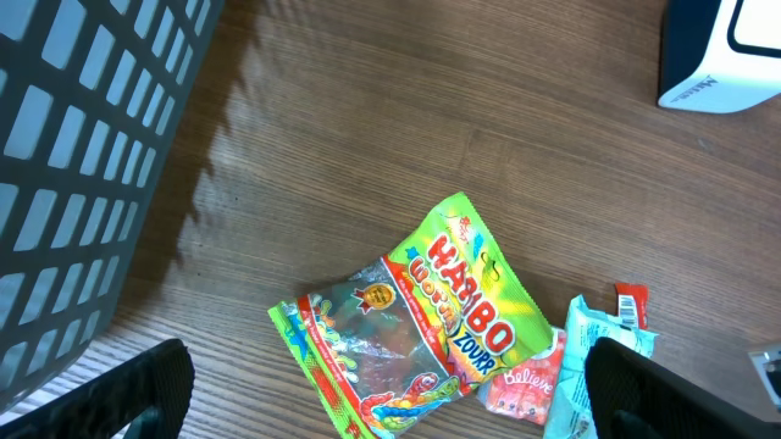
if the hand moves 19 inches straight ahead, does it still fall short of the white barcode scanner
no
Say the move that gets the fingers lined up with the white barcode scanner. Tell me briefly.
Shift it 10.2 inches right and 1.6 inches up.
